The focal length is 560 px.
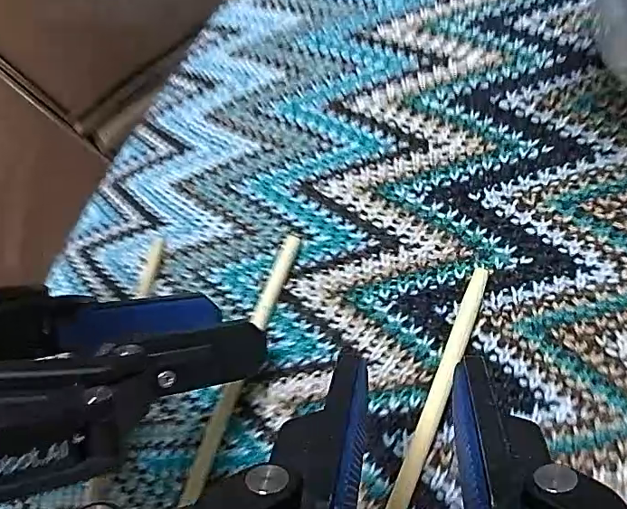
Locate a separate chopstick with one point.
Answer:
[451, 365]

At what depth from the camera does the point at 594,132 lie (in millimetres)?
161

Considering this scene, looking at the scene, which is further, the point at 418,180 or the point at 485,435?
the point at 418,180

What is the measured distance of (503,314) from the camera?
15.5 cm

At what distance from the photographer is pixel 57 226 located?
511 mm

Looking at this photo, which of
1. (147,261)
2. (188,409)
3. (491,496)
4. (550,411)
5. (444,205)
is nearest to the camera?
(491,496)

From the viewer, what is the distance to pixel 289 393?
0.181 m

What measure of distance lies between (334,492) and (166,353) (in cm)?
8.5

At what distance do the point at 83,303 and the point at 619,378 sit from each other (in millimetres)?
171

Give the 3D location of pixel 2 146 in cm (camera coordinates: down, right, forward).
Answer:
(-8.5, -26.7, 41.4)

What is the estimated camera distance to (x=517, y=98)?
0.591ft

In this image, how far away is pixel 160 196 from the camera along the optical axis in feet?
0.839

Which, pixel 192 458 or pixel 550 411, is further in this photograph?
pixel 192 458

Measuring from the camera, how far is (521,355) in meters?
0.147

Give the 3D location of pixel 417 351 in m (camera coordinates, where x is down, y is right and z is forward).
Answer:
(0.029, 0.031, 0.164)

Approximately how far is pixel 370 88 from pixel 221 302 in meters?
0.103

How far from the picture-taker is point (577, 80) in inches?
6.73
